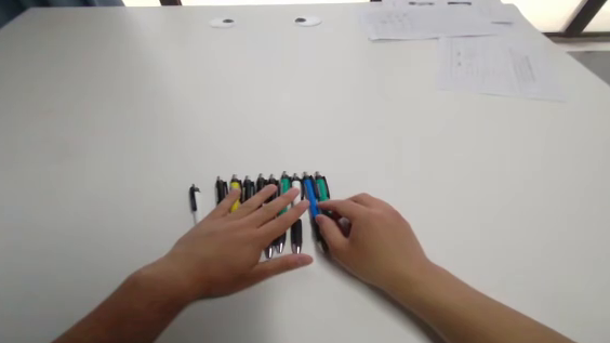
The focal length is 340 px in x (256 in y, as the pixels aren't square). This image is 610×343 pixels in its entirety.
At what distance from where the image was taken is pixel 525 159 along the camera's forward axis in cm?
46.4

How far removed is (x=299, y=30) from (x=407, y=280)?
2.529 feet

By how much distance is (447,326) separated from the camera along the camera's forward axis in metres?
0.260

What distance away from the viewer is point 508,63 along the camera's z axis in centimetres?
66.6

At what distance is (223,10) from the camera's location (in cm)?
85.9

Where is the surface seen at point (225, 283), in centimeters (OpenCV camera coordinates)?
(-7.1, 13.4, 30.0)

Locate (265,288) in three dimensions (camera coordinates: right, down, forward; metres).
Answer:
(-0.037, 0.151, 0.322)

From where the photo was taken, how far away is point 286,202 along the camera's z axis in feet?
1.267

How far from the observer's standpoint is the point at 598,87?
587mm

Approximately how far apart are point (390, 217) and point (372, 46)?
1.939 ft

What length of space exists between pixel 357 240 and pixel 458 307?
105mm

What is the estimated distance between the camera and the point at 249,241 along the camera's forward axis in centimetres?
33.3

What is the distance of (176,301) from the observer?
0.921ft

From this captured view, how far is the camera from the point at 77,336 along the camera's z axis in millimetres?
247

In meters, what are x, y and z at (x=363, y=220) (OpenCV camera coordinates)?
(0.054, 0.061, 0.311)
